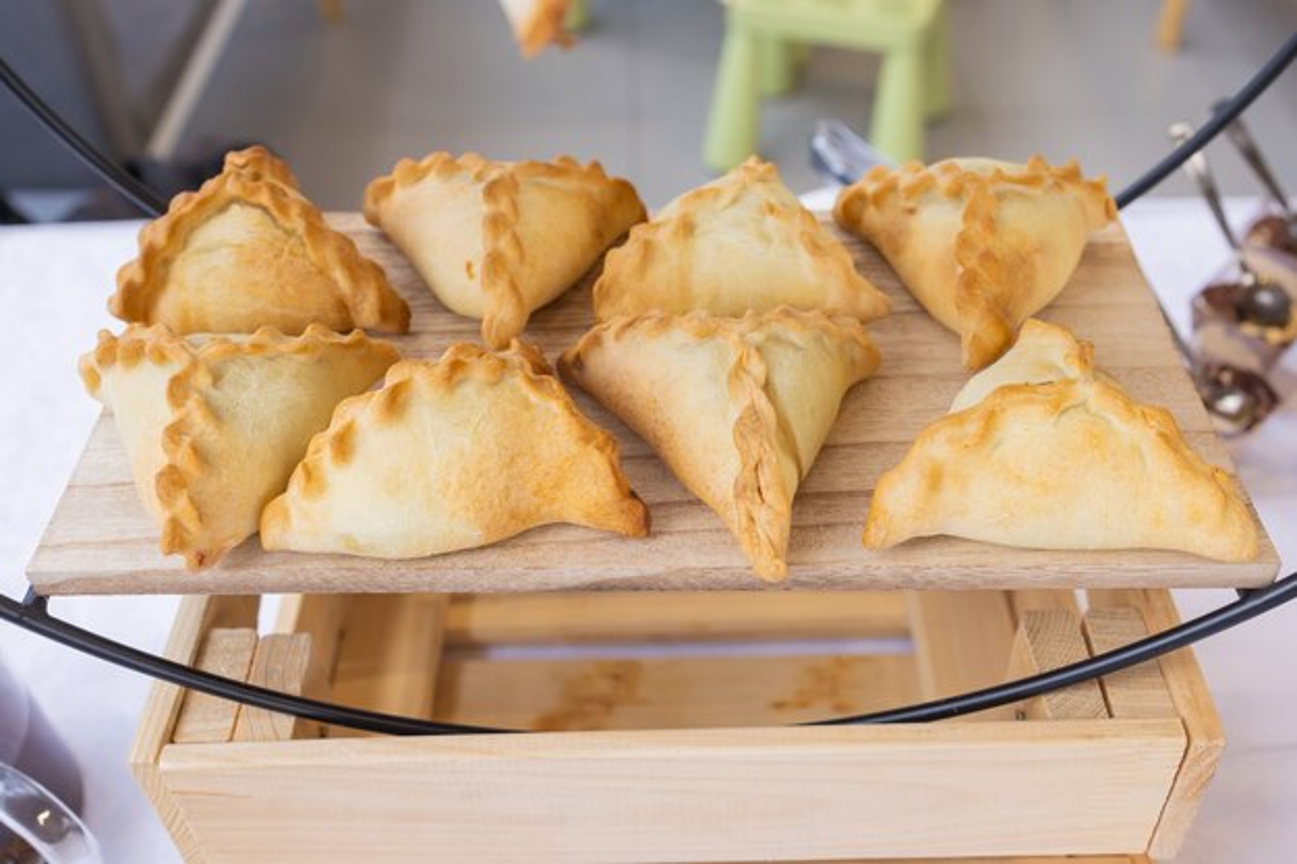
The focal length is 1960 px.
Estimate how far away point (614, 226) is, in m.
0.702
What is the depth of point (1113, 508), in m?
0.592
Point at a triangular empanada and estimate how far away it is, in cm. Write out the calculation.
Pixel: (1059, 467)
Edges: (910, 450), (1233, 487)
Apparent size = √((1233 − 910)² + (487 − 450)²) = 325 px
True size ≈ 9.8 cm
Depth = focal length × true size ÷ apparent size = 1960 × 9.8 ÷ 325 = 59.1 cm
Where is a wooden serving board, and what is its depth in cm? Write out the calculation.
Pixel: (680, 525)
Edges: (27, 566), (1208, 421)
Apparent size = √((1208 − 27)² + (566 − 421)²) = 1190 px
True size ≈ 37.3 cm
Depth = focal length × true size ÷ apparent size = 1960 × 37.3 ÷ 1190 = 61.4 cm
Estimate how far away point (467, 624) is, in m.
0.774
